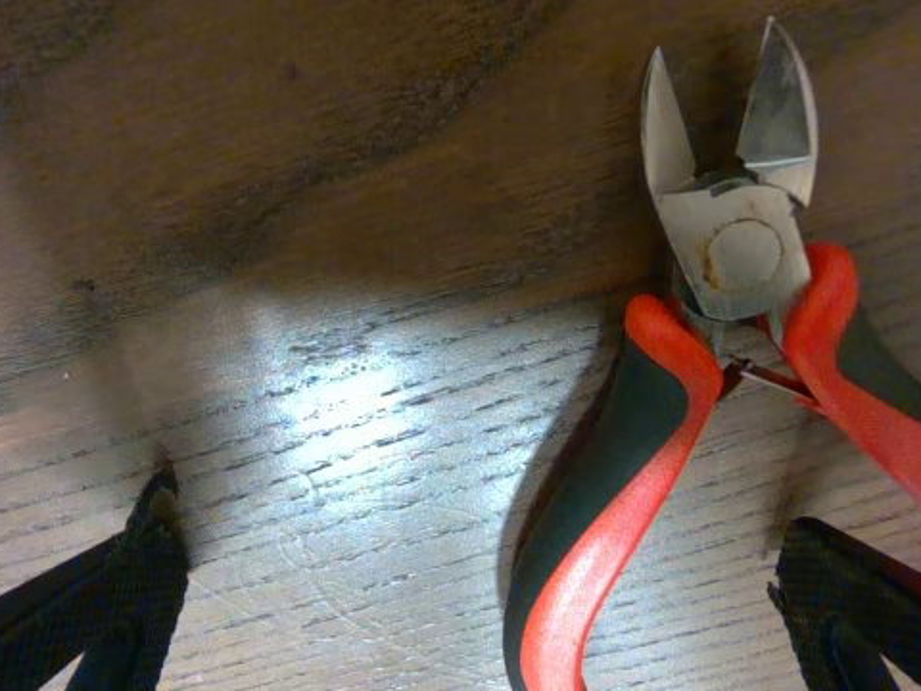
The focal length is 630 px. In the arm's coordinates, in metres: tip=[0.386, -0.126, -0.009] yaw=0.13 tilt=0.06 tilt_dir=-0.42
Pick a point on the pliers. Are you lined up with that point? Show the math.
Pliers: pixel (762, 281)
Spot straight below the gripper: (471, 550)
Offset right in the image ≈ 0.031 m
Offset up in the image ≈ 0.049 m
Image right, in the arm's axes = (cos(yaw), sin(yaw)) = (cos(0.13), sin(0.13)) = (0.992, 0.130)
Image up, in the arm's axes = (-sin(yaw), cos(yaw)) = (-0.130, 0.992)
Move = offset right * image right + offset up * image up = 0.031 * (0.992, 0.130) + 0.049 * (-0.130, 0.992) = (0.024, 0.053) m
Goal = tip + move = (0.386, -0.126) + (0.024, 0.053) = (0.410, -0.073) m
Length of the move = sqrt(0.024^2 + 0.053^2) = 0.058 m
Lined up (within 0.02 m)? 0.058 >= 0.02, so no
